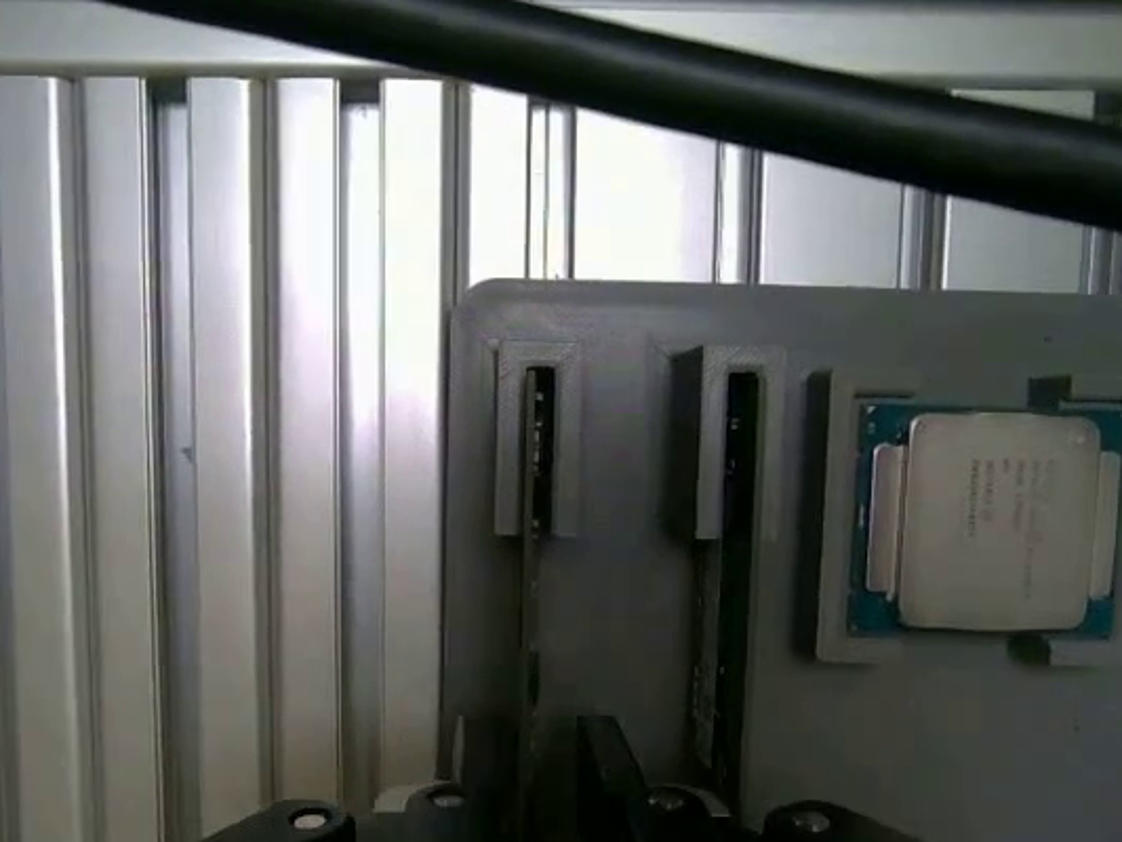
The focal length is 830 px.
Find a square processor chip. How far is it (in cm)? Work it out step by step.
Location: (988, 508)
Edge pixels: (857, 517), (1114, 522)
Size in the image = √((1114 - 857)² + (522 - 517)²) = 257 px
Physical size ≈ 5.1 cm
Distance from the camera = focal length × physical size / size in the image = 830 × 5.1 / 257 = 16.5 cm
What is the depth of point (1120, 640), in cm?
16.4
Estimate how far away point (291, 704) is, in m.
0.188
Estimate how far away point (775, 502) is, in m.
0.149
